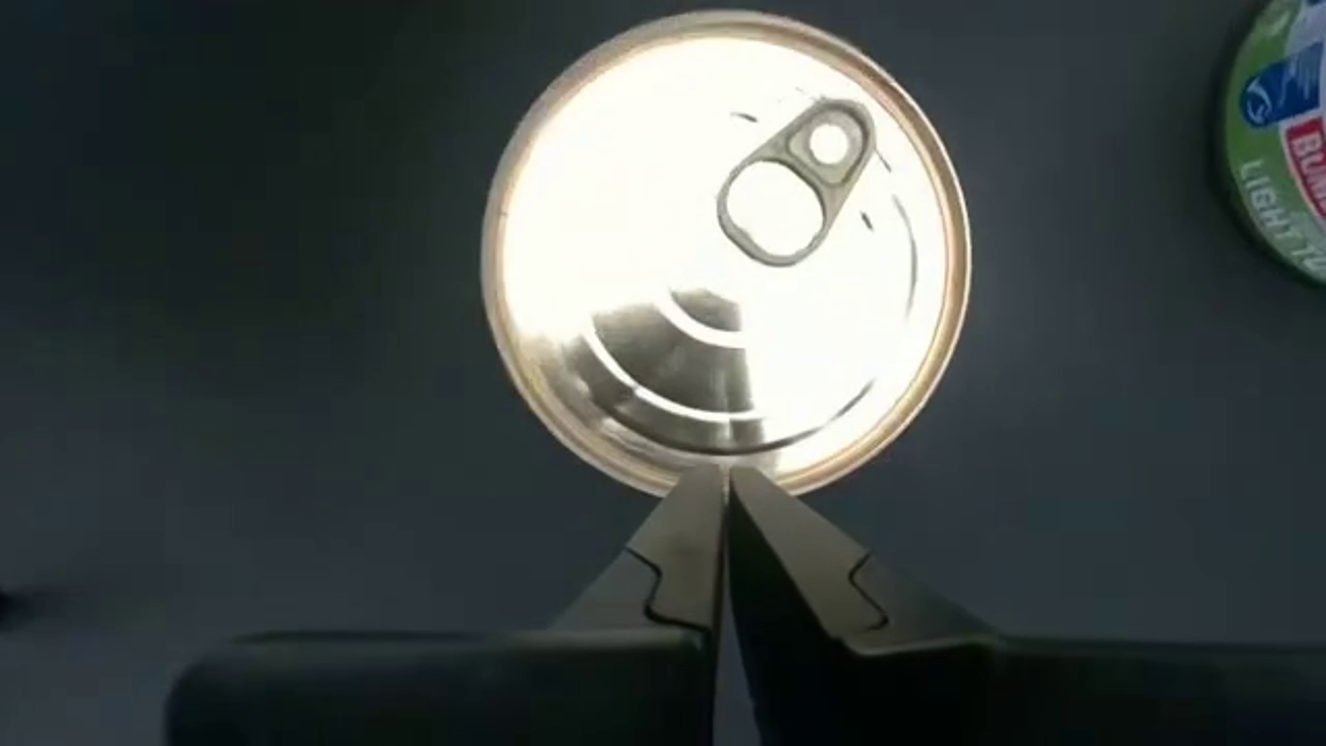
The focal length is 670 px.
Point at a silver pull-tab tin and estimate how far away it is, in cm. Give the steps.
Location: (726, 247)
Opposite edges: (483, 256), (968, 249)
Apparent span = sqrt((968 - 483)**2 + (256 - 249)**2) = 485 px
Physical span ~ 8.5 cm
Depth = focal length * physical span / apparent span = 670 * 8.5 / 485 = 11.7 cm
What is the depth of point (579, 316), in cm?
11.7
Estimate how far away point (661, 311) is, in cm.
11.9
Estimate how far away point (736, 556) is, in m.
0.09
